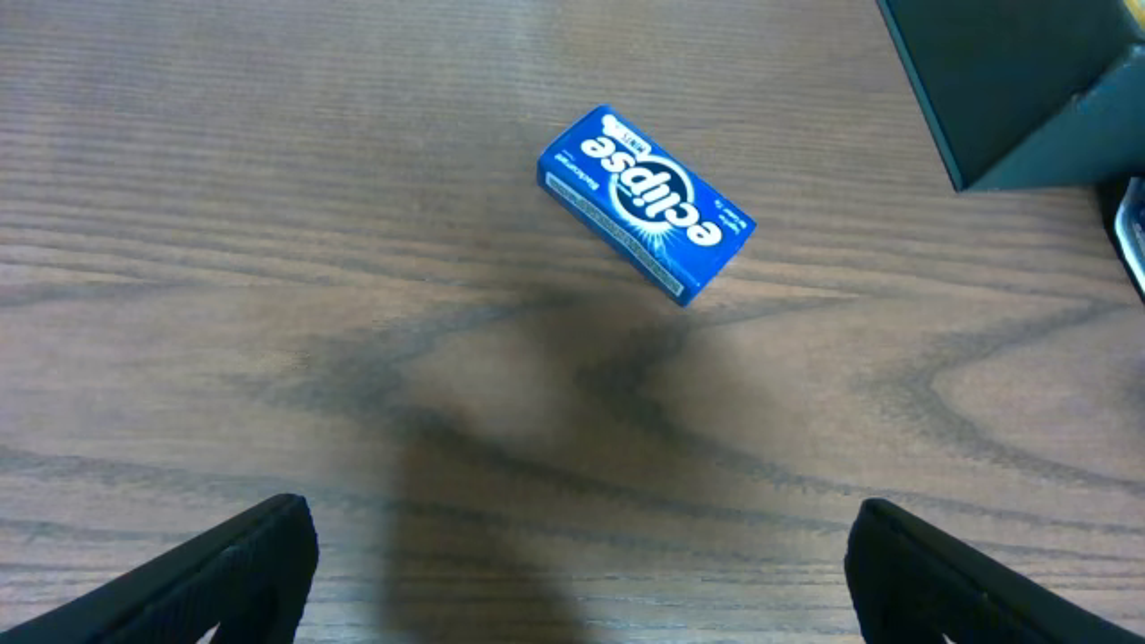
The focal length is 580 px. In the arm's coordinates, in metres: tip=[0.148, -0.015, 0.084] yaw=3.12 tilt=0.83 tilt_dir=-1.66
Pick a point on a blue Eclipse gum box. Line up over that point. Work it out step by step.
Blue Eclipse gum box: pixel (637, 197)
Where the gripper would land: (551, 539)
Error right in the image: about 0.028 m
Error up in the image: about 0.115 m
Image right, in the arm's axes = (cos(yaw), sin(yaw)) = (cos(3.12), sin(3.12)) = (-1.000, 0.022)
Image up, in the arm's axes = (-sin(yaw), cos(yaw)) = (-0.022, -1.000)
Move = error right * image right + error up * image up = 0.028 * (-1.000, 0.022) + 0.115 * (-0.022, -1.000) = (-0.031, -0.114) m
New position = tip + move = (0.148, -0.015) + (-0.031, -0.114) = (0.117, -0.129) m
Length of the move = sqrt((-0.031)^2 + (-0.114)^2) = 0.118 m
Lined up before the move (within 0.02 m)? 0.118 >= 0.02, so no
